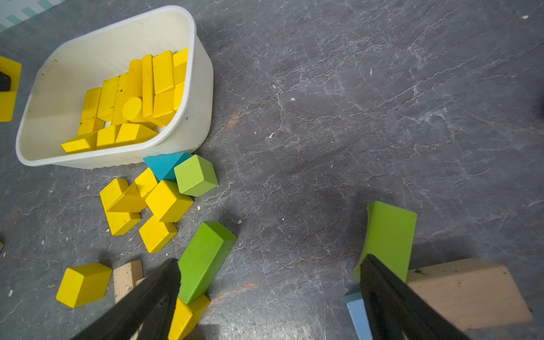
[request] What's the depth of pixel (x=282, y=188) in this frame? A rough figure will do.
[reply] 20 centimetres
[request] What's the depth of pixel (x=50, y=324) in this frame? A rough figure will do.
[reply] 23 centimetres
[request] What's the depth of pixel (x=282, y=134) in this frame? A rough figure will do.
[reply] 22 centimetres
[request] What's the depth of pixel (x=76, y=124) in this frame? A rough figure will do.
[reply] 29 centimetres
